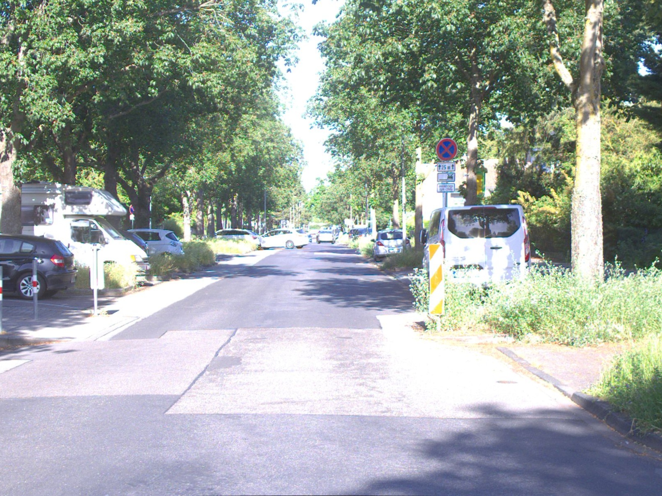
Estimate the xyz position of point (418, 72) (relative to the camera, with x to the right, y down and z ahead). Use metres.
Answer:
(2.35, -4.71, 38.25)

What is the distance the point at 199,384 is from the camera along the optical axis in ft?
46.5

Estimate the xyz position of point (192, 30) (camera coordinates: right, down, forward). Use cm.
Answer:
(-342, -533, 3488)

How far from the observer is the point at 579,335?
18364mm

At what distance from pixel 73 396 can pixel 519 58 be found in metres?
25.3

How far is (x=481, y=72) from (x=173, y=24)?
9005mm

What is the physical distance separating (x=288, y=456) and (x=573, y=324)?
9.73 m

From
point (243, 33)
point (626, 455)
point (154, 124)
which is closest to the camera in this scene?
point (626, 455)

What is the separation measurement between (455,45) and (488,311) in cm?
1667

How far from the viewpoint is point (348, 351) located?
701 inches

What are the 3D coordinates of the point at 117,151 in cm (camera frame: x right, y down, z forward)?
(-799, -358, 5285)

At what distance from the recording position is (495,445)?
34.4 ft

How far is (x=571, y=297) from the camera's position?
18928mm

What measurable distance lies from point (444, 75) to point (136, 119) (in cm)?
1516

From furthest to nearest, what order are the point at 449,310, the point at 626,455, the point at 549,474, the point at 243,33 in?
the point at 243,33 → the point at 449,310 → the point at 626,455 → the point at 549,474

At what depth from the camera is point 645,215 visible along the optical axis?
46924mm

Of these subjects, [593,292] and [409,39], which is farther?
[409,39]

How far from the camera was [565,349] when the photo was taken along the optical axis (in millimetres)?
18056

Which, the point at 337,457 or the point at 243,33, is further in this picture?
the point at 243,33

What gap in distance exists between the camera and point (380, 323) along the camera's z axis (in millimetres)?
22468

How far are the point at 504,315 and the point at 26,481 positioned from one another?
11.7 metres

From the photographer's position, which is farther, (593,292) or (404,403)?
(593,292)

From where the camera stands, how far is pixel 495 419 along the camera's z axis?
38.8 feet
